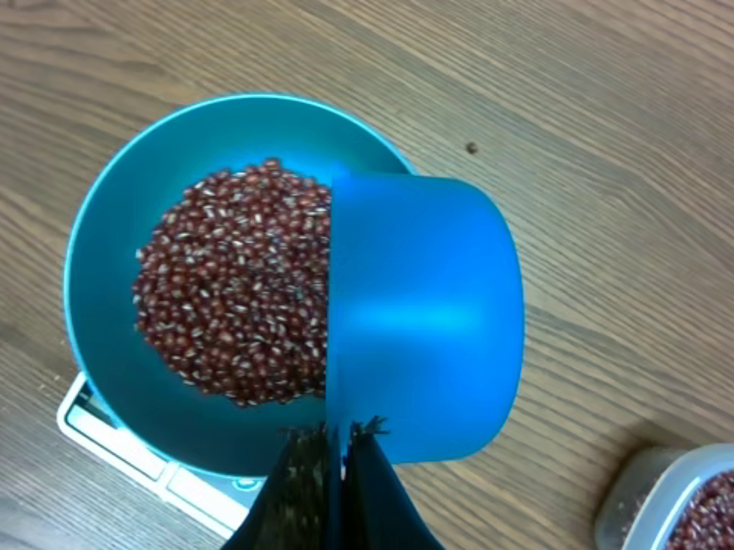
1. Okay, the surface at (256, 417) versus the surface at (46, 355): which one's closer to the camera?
Closer: the surface at (256, 417)
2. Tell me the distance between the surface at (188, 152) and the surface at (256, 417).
roughly 0.135 m
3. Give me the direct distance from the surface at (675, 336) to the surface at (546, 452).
I get 0.112 m.
